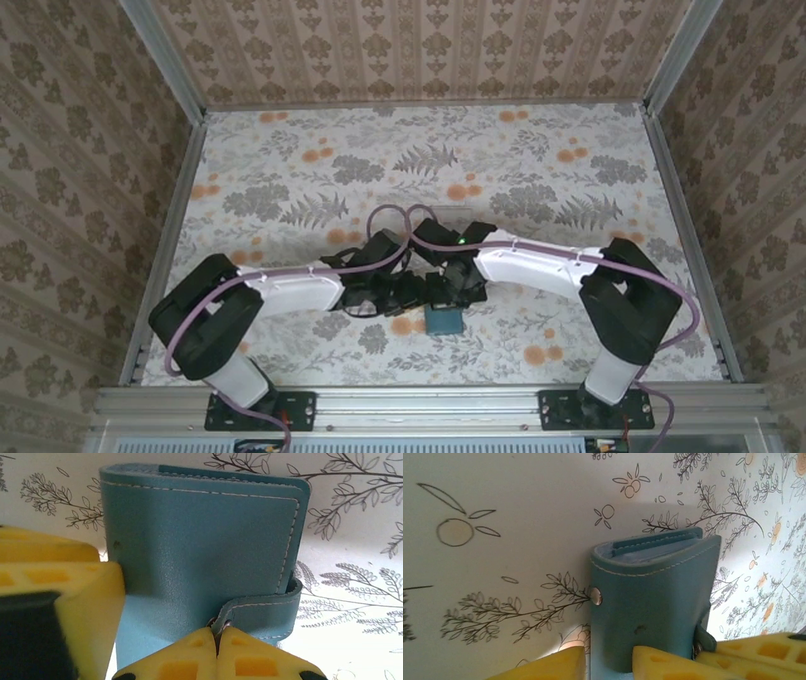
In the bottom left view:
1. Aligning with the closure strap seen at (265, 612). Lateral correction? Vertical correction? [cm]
1.9 cm right, 0.5 cm up.
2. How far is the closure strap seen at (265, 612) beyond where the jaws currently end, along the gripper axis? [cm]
0.9 cm.
